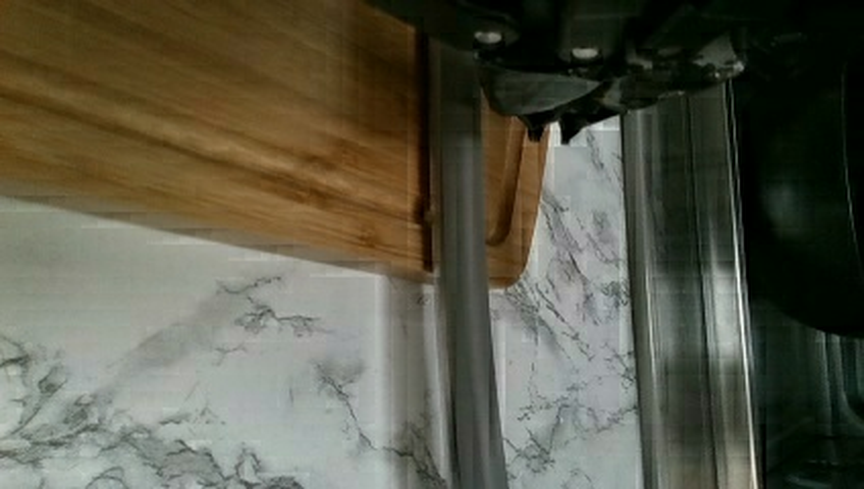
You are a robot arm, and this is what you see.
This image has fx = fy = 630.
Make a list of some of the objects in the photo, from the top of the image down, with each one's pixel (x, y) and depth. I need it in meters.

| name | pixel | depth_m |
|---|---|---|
| wooden cutting board | [292, 127] | 0.168 |
| stainless steel sink | [810, 392] | 0.440 |

